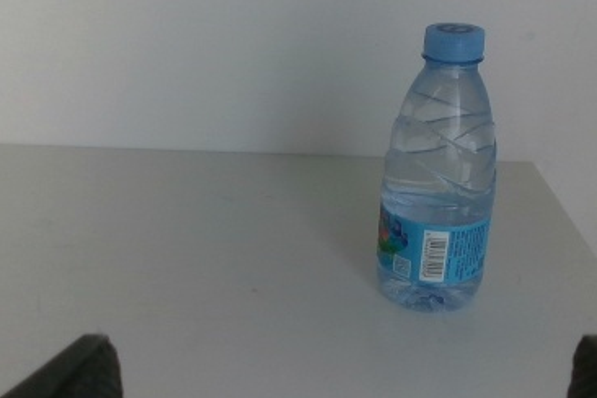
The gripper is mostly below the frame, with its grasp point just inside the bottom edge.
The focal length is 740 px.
Right now, the colourful label seen at [431, 253] is 0.312 metres from the gripper tips.
In the photo, the blue cap is found to the right of the gripper.
Measured from the fingertips, the bottle seen at [437, 176] is 0.300 metres away.
The fingertips would come level with the blue cap after a forward move of 0.286 metres.
